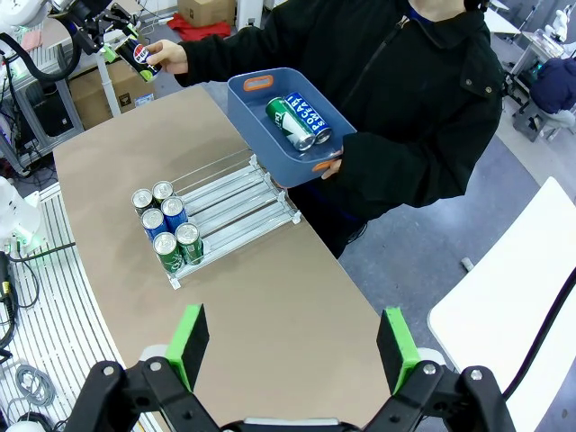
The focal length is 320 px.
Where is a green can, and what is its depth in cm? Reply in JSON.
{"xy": [191, 245], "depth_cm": 67.7}
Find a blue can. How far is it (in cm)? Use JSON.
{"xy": [155, 225], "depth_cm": 67.0}
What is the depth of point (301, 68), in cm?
78.8
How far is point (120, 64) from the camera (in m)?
1.84
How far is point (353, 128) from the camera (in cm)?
66.0
